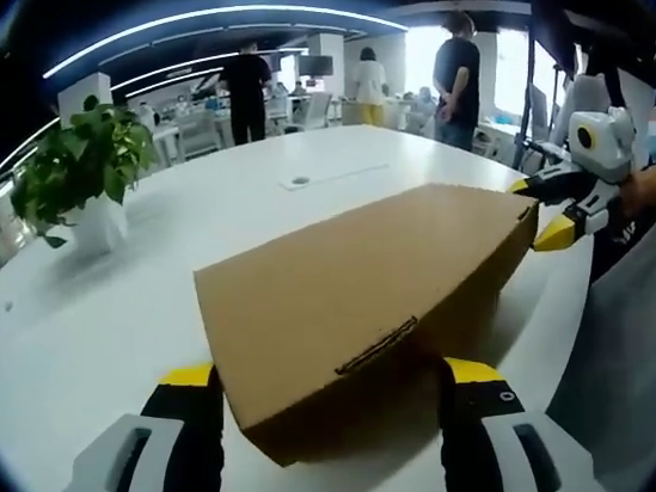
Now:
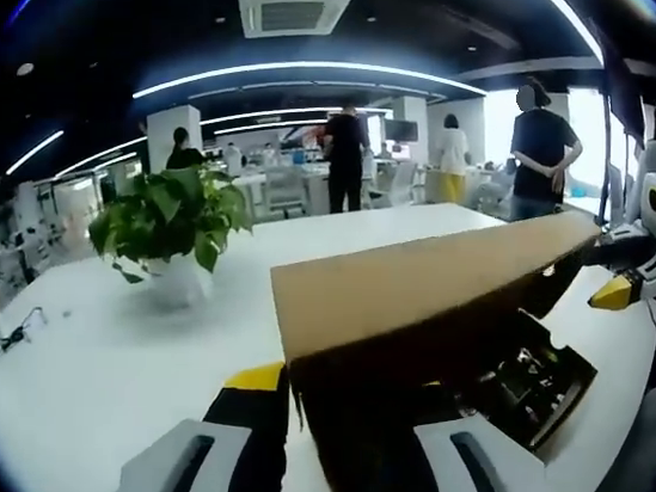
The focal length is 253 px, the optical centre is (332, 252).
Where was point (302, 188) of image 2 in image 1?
[216, 132]
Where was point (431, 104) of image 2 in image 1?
[349, 40]
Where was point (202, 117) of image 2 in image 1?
[112, 82]
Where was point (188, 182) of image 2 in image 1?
[94, 122]
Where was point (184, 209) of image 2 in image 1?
[93, 151]
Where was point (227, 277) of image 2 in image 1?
[143, 216]
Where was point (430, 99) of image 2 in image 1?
[348, 36]
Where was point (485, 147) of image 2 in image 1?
[405, 79]
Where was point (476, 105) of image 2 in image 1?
[396, 40]
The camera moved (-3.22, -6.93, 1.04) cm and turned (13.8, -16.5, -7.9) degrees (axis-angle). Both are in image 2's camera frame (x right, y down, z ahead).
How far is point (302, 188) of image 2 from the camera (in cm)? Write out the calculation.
In image 1: (216, 132)
Lens distortion: too large to triangulate
Depth ~ 310.5 cm
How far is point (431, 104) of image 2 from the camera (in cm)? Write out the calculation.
In image 1: (349, 40)
Lens distortion: too large to triangulate
Depth ~ 569.8 cm
